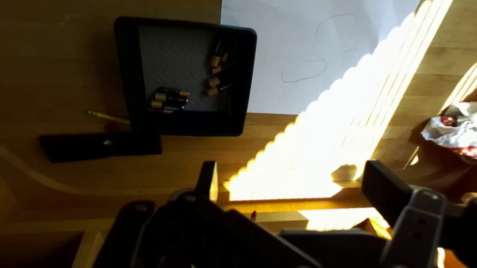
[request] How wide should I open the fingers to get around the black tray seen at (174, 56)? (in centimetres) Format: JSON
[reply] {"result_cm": 17.4}
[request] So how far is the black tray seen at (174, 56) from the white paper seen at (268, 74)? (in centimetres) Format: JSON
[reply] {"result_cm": 14.4}
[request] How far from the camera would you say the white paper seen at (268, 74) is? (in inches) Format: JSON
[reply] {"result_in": 16.9}
